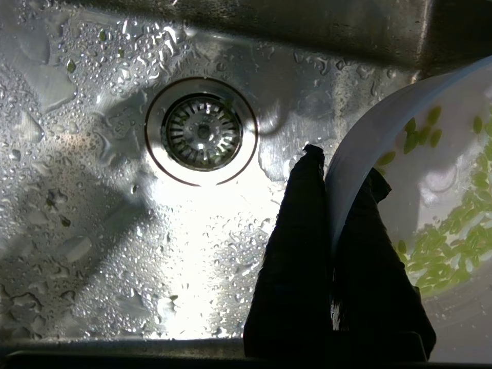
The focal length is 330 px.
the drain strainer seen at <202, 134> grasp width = 116mm
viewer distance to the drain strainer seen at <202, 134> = 359mm
